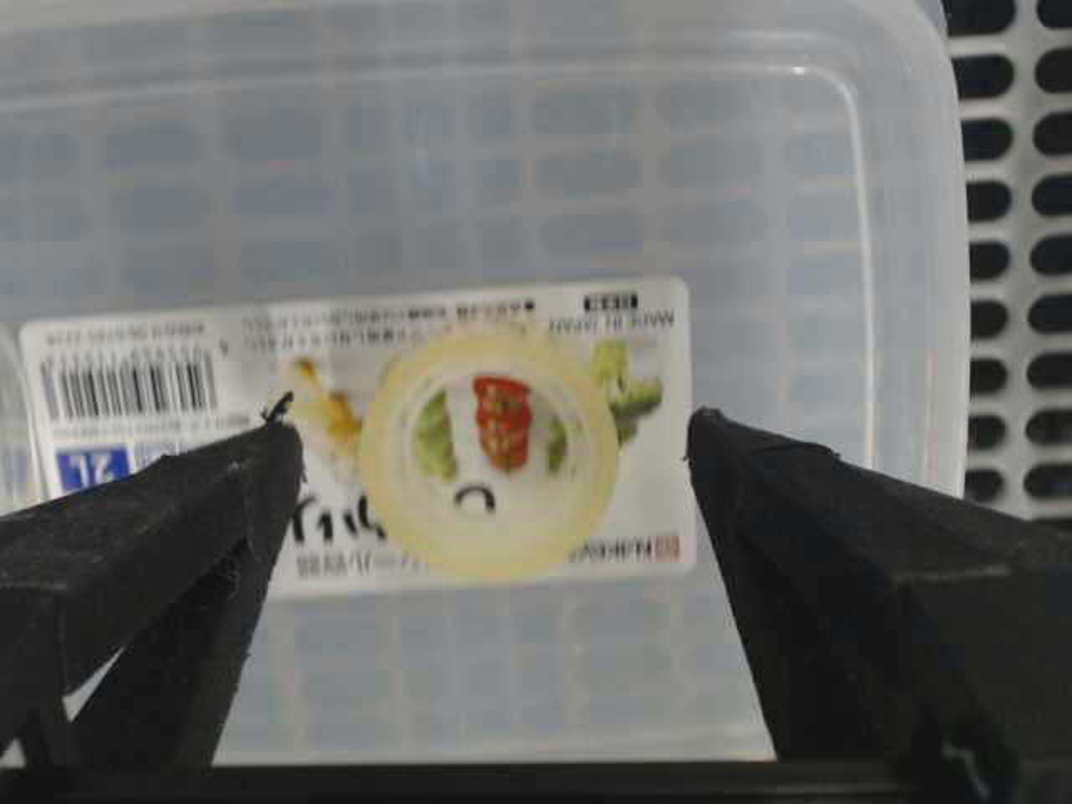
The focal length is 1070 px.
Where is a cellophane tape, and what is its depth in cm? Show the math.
Pixel: (491, 453)
Opposite edges: (360, 453), (617, 453)
Size in pixels = 617 − 360 = 257 px
Real size ≈ 4.4 cm
Distance from the camera = focal length × real size ÷ size in pixels = 1070 × 4.4 ÷ 257 = 18.3 cm
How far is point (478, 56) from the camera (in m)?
0.17
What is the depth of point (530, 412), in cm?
18.3
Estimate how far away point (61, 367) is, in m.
0.18
